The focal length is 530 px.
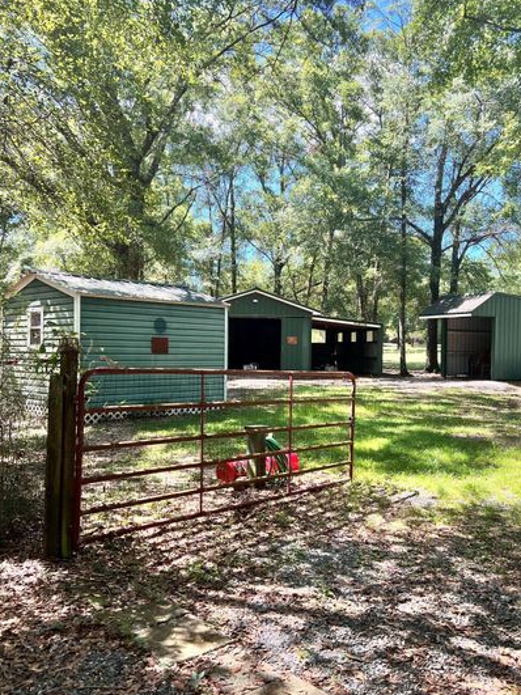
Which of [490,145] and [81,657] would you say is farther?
[490,145]

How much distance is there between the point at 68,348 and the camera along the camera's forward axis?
3.55 metres

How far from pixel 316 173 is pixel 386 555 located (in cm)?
2554

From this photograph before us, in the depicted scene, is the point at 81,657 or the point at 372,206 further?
the point at 372,206

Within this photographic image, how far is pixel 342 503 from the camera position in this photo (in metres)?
5.14

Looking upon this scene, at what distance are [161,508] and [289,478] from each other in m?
1.31

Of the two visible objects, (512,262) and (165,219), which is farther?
(512,262)

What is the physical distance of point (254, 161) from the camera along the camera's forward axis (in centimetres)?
3275

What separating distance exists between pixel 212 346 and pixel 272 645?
33.8 ft

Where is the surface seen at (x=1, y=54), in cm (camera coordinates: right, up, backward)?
(-315, 358, -662)

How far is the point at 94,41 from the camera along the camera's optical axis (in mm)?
8861

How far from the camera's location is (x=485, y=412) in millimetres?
11830

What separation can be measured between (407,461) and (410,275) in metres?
19.9

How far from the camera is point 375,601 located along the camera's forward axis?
305 cm

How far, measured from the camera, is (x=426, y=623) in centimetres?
278

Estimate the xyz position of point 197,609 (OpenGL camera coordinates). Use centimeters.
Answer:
(-35, -144, -292)

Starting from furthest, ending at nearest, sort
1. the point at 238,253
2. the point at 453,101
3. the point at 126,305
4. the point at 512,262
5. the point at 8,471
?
the point at 238,253, the point at 512,262, the point at 453,101, the point at 126,305, the point at 8,471

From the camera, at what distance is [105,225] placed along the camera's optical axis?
873cm

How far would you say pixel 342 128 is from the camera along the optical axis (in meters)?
31.2

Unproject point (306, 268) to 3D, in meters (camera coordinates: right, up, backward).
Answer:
(3.28, 5.51, -37.33)

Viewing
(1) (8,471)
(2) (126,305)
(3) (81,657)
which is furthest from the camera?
(2) (126,305)

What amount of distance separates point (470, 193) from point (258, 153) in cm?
1274

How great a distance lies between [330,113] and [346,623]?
3071 centimetres
